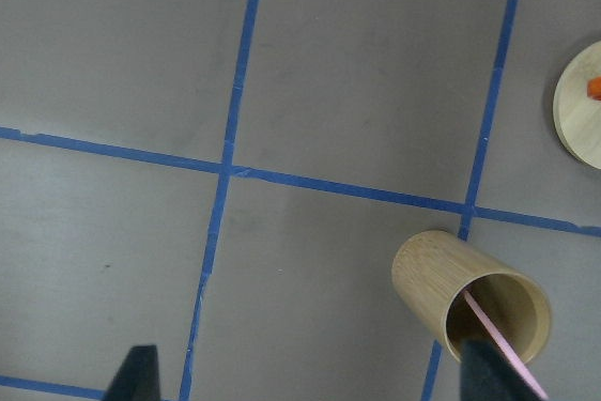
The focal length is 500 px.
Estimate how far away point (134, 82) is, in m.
0.457
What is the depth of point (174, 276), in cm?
47.7
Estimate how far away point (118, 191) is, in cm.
46.7
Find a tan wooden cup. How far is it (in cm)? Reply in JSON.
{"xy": [436, 264], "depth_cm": 40.3}
